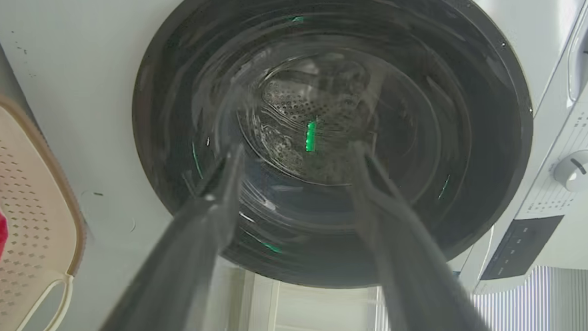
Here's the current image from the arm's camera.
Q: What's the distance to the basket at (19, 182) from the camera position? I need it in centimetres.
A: Roughly 43.9 centimetres from the viewpoint.
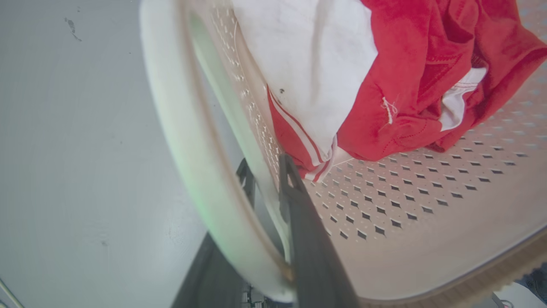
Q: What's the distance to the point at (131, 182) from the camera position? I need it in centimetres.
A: Roughly 39.3 centimetres from the viewpoint.
